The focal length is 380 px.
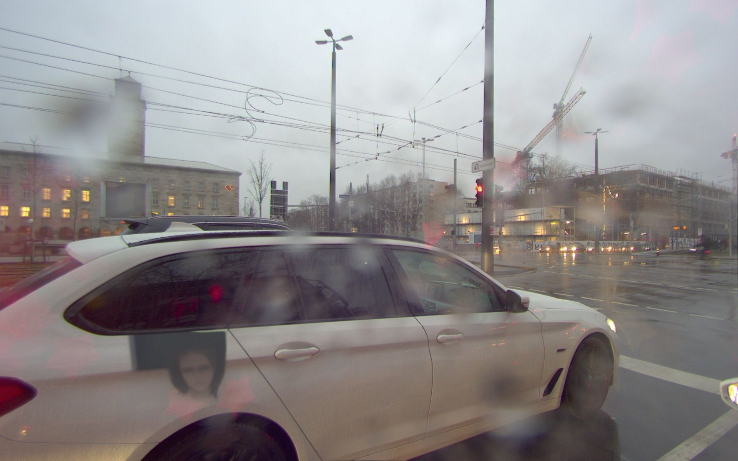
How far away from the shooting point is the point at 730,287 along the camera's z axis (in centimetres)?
1067

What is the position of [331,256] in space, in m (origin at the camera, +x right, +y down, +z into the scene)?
(-0.24, 0.13, 2.28)

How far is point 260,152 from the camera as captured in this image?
22.1 m

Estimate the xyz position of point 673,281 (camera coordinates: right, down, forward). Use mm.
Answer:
(9322, 1430, 11695)

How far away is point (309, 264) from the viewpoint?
7.21ft

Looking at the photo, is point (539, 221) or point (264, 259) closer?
point (264, 259)

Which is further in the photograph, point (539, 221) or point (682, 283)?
point (539, 221)

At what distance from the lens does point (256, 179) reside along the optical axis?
21.7 meters

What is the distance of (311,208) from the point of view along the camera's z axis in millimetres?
2275

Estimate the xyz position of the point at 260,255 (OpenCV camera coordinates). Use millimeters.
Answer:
(-600, 114, 2039)

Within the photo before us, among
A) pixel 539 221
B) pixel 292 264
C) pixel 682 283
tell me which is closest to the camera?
pixel 292 264

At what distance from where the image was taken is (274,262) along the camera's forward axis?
6.77 feet

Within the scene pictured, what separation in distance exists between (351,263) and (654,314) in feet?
24.4

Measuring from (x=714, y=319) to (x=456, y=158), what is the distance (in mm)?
9722

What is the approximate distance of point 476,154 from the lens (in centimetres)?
1479

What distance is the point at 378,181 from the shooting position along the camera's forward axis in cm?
2345

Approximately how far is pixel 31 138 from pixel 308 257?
20.8m

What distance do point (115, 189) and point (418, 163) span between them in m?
45.3

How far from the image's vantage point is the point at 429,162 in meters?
15.2

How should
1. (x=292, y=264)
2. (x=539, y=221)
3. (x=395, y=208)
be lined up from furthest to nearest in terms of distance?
(x=539, y=221) > (x=395, y=208) > (x=292, y=264)

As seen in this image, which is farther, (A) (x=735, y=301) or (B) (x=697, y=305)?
(A) (x=735, y=301)

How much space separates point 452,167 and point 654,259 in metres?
33.2

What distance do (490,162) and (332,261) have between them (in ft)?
43.7
